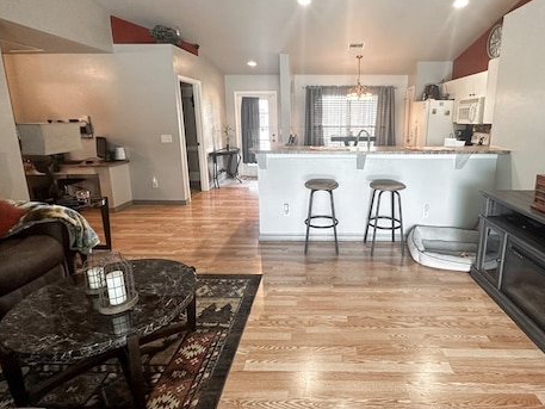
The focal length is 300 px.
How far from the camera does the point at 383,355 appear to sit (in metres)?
1.75

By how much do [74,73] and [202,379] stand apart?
189 inches

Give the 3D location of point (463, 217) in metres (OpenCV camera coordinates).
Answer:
(2.20, 0.15, 3.14)

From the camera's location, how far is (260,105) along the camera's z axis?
22.8 ft

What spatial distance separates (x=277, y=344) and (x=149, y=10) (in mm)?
4422

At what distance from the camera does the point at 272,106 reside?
270 inches

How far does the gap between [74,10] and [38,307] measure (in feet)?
12.2

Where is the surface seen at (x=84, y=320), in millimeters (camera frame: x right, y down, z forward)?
(-843, 521, 1582)

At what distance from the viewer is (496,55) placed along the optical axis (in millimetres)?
3755

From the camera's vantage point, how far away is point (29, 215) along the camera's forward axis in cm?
258

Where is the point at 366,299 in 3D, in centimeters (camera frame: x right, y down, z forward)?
(74, 72, 226)

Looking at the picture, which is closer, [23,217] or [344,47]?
[23,217]

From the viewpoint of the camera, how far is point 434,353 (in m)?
1.72

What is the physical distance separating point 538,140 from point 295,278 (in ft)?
8.07

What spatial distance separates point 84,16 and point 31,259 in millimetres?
3243

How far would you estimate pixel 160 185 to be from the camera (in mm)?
5082

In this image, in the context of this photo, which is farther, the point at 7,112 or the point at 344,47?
the point at 344,47

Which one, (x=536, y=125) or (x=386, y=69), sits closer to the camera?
(x=536, y=125)

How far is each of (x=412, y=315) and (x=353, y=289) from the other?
1.62 feet

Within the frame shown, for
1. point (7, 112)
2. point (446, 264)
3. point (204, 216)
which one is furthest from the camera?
point (204, 216)

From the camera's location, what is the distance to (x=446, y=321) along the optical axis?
1950mm

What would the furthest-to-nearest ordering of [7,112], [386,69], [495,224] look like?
1. [386,69]
2. [7,112]
3. [495,224]

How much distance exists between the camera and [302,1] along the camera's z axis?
12.0 feet
